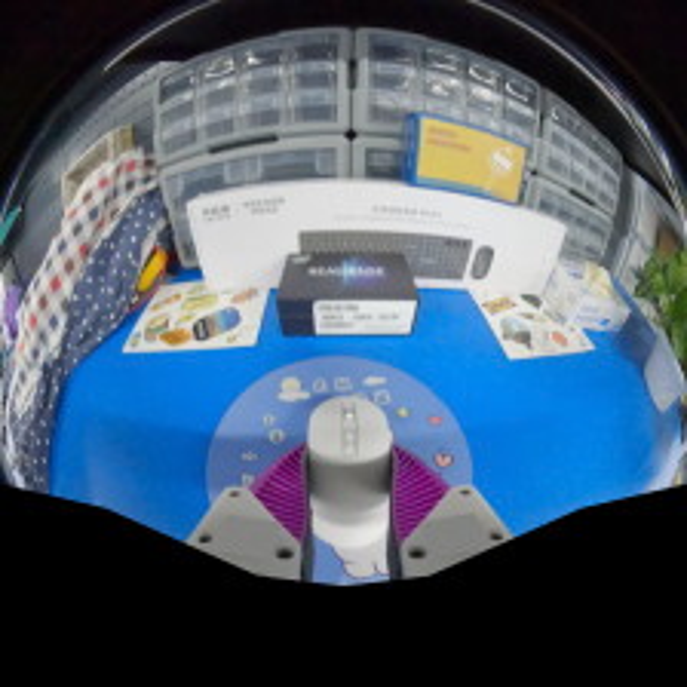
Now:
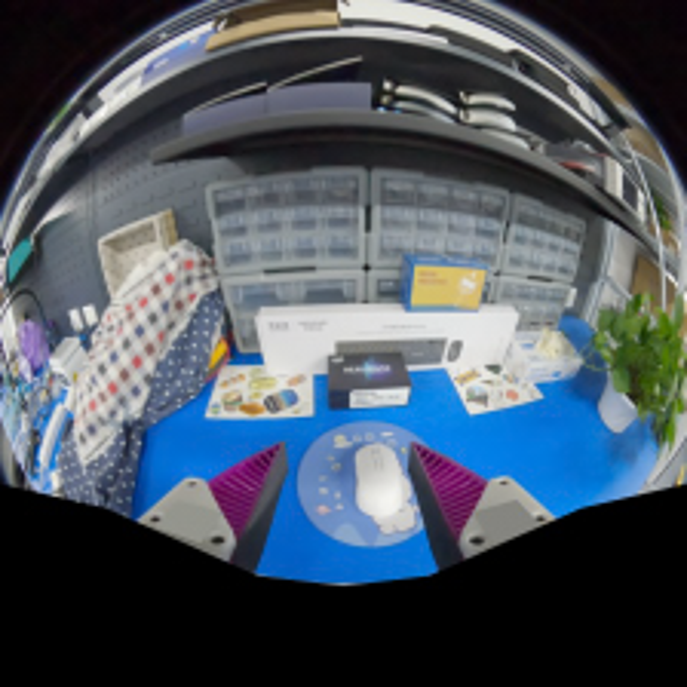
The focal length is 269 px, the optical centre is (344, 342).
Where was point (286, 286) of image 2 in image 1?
[237, 165]
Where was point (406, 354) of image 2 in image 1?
[410, 258]
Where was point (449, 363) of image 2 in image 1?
[473, 282]
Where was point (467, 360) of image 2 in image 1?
[498, 282]
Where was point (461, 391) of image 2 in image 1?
[493, 322]
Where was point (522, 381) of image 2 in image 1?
[570, 323]
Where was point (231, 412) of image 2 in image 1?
[151, 342]
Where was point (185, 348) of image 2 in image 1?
[110, 261]
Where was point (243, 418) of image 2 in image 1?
[163, 350]
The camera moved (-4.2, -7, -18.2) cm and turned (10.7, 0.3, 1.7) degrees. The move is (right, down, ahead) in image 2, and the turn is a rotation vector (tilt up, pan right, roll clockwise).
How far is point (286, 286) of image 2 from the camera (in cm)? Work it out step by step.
Match in image 1: (237, 165)
Lens distortion: too large to triangulate
Estimated depth: about 49.9 cm
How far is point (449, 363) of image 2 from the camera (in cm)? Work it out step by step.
Match in image 1: (473, 282)
Lens distortion: too large to triangulate
Estimated depth: about 54.1 cm
